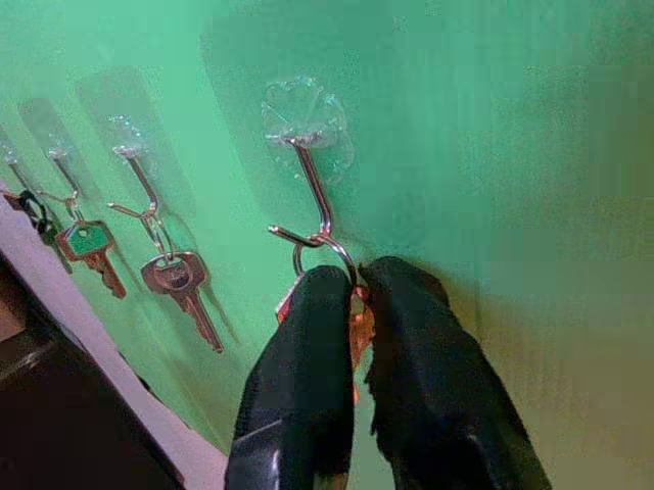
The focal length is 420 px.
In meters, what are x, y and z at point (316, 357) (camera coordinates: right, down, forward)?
(-0.002, 0.019, 0.068)

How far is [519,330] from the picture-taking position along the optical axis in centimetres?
9.1

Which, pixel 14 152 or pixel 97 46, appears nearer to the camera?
pixel 97 46

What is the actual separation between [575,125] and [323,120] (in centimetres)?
4.8

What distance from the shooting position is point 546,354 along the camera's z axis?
0.09 meters

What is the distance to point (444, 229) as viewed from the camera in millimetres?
87

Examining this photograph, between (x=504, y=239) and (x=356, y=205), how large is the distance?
34 mm

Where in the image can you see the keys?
(355,321)

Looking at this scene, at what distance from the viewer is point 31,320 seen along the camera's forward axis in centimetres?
77.5

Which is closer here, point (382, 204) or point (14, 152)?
point (382, 204)

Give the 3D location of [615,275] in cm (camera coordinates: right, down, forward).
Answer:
(5.0, 0.6, 7.1)

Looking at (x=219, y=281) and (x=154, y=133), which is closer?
(x=154, y=133)

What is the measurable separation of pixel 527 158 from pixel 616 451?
0.241ft

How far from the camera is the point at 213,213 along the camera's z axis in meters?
0.14

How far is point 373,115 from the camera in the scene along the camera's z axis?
0.08 m

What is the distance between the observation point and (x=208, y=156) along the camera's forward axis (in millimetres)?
124

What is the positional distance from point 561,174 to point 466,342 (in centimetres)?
3.2

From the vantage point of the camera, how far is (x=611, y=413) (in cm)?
8.9
